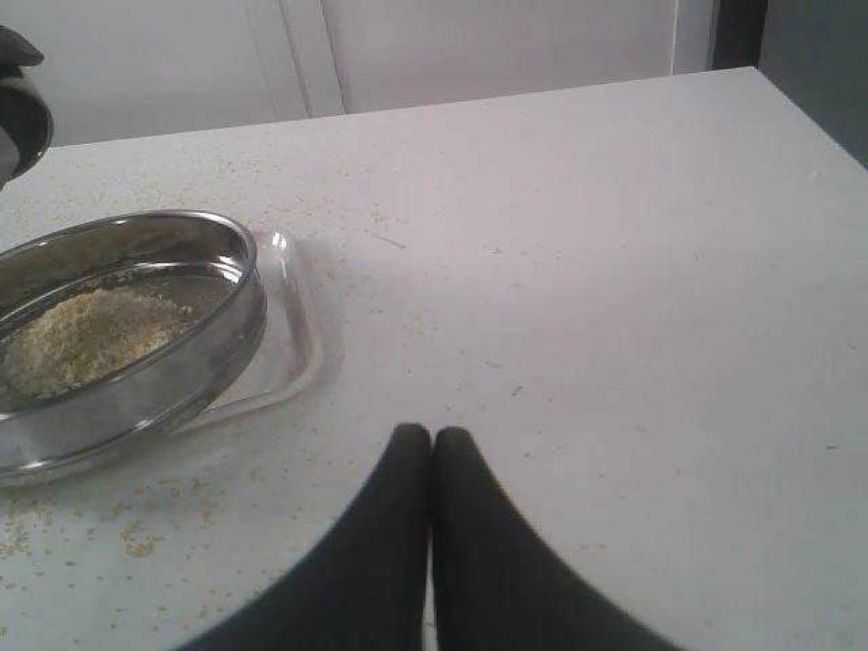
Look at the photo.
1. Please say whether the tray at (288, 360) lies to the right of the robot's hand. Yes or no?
no
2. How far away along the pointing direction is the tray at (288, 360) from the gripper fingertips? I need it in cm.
25.9 centimetres
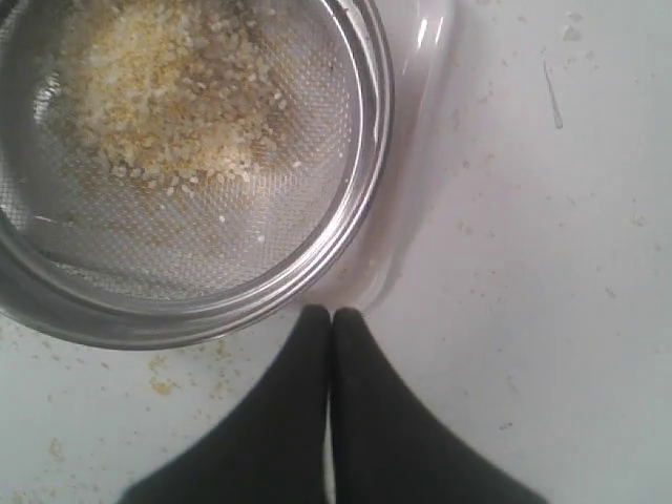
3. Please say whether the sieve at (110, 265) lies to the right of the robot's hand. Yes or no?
no
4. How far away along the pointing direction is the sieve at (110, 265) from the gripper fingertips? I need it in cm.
13.8 centimetres
